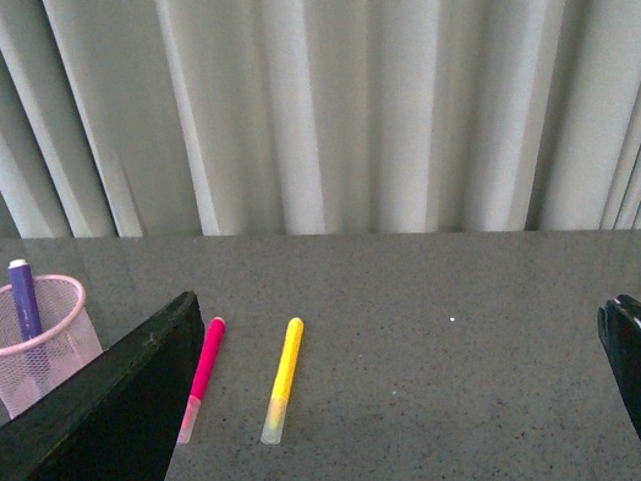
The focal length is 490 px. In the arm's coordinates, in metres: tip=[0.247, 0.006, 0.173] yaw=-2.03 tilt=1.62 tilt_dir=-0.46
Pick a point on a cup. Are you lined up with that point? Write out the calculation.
Cup: at (27, 351)
Where the gripper would land if lowered straight down: below the image
Error right in the image ≈ -0.253 m
Error up in the image ≈ 0.183 m
Image right, in the arm's axes = (cos(yaw), sin(yaw)) = (cos(-2.03), sin(-2.03)) = (-0.443, -0.896)
Image up, in the arm's axes = (-sin(yaw), cos(yaw)) = (0.896, -0.443)
Move = error right * image right + error up * image up = -0.253 * (-0.443, -0.896) + 0.183 * (0.896, -0.443) = (0.276, 0.146) m
Target = tip + move = (0.247, 0.006) + (0.276, 0.146) = (0.523, 0.152) m
Distance to move = sqrt(0.276^2 + 0.146^2) = 0.312 m
Lined up (within 0.02 m)? 0.312 >= 0.02, so no
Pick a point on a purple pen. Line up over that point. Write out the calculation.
Purple pen: at (22, 299)
Where the gripper would land if lowered straight down: below the image
Error right in the image ≈ -0.278 m
Error up in the image ≈ 0.225 m
Image right, in the arm's axes = (cos(yaw), sin(yaw)) = (cos(-2.03), sin(-2.03)) = (-0.443, -0.896)
Image up, in the arm's axes = (-sin(yaw), cos(yaw)) = (0.896, -0.443)
Move = error right * image right + error up * image up = -0.278 * (-0.443, -0.896) + 0.225 * (0.896, -0.443) = (0.325, 0.149) m
Target = tip + move = (0.247, 0.006) + (0.325, 0.149) = (0.572, 0.155) m
Distance to move = sqrt(0.325^2 + 0.149^2) = 0.358 m
Lined up already (within 0.02 m)? 0.358 >= 0.02, so no
